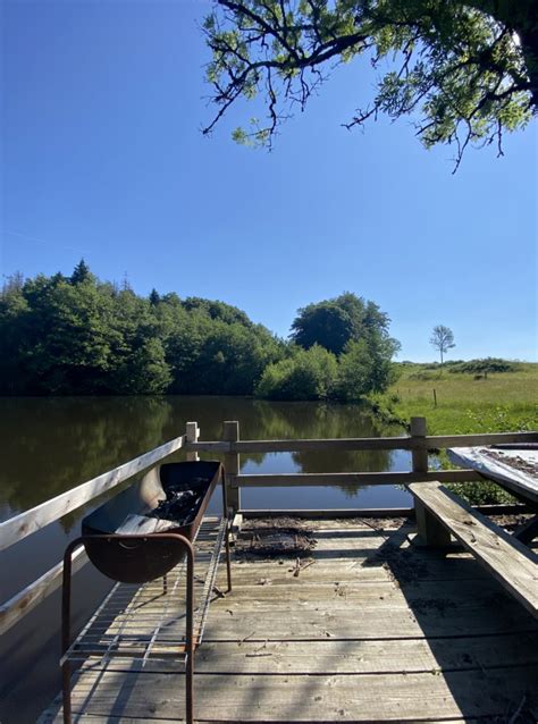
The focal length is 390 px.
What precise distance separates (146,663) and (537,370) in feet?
141

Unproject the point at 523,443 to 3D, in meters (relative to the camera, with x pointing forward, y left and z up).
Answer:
(3.60, -2.37, -0.76)

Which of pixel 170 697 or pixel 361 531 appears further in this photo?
pixel 361 531

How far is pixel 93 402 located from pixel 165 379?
9.96 meters

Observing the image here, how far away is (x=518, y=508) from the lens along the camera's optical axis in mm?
3436

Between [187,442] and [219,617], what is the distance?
1.67 metres

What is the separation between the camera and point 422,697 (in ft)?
5.58

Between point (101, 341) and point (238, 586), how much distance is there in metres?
40.8

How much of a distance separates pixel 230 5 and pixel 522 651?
16.8 ft

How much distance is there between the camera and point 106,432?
653 inches

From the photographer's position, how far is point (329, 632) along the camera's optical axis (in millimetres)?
2174

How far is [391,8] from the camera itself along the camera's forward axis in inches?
121

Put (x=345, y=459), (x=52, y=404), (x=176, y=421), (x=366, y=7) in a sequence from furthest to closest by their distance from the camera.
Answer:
(x=52, y=404) → (x=176, y=421) → (x=345, y=459) → (x=366, y=7)

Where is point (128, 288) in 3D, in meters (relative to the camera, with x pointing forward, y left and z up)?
(61.25, 22.24, 11.61)

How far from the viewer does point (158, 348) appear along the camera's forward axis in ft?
138

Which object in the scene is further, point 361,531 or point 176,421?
point 176,421

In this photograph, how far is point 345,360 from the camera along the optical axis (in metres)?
31.4

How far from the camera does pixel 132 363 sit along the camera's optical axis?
40.8 metres

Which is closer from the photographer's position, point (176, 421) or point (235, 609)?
point (235, 609)

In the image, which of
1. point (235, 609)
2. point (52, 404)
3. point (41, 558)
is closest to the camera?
point (235, 609)

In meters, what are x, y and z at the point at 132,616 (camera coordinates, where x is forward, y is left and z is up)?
(2.39, 0.85, -1.58)

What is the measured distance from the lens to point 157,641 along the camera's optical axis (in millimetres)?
1483

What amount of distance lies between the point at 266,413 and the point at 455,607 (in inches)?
873
